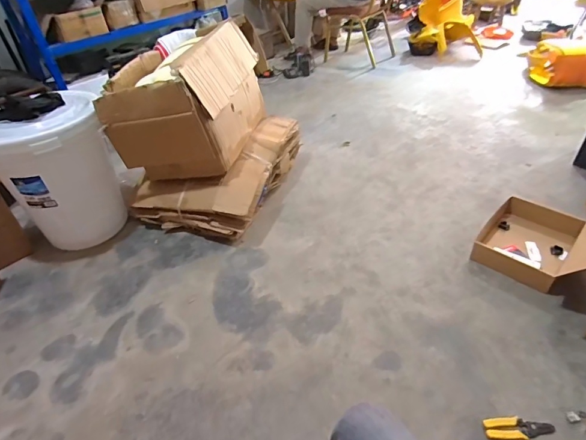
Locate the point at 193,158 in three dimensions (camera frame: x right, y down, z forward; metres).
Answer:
(-0.388, -0.239, 1.412)

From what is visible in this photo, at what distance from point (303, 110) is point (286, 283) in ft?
4.949

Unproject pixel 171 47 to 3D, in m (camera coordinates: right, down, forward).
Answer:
(-0.550, -0.778, 1.629)

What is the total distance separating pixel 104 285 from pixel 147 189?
0.438m

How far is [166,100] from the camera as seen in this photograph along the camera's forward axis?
121.8cm

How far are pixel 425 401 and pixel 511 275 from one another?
0.582m

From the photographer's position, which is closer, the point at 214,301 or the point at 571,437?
the point at 571,437

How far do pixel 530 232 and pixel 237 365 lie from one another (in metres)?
1.202

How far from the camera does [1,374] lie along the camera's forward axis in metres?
1.147

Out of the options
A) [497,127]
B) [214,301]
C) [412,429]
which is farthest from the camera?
[497,127]

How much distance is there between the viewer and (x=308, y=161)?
2.015 metres

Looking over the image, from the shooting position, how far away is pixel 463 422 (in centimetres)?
90.9

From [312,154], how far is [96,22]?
168.4cm

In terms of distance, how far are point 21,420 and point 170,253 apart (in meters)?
0.671

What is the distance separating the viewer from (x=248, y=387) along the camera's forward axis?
0.994 m

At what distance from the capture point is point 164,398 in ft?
3.295

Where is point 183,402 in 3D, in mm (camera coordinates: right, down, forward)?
(-292, 483, 967)

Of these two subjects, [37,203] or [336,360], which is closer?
[336,360]

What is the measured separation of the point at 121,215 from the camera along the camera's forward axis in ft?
5.333

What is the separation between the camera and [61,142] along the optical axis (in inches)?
49.44

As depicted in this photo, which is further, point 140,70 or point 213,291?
point 140,70

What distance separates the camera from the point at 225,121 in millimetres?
1384

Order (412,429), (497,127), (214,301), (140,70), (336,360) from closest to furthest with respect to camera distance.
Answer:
(412,429), (336,360), (214,301), (140,70), (497,127)
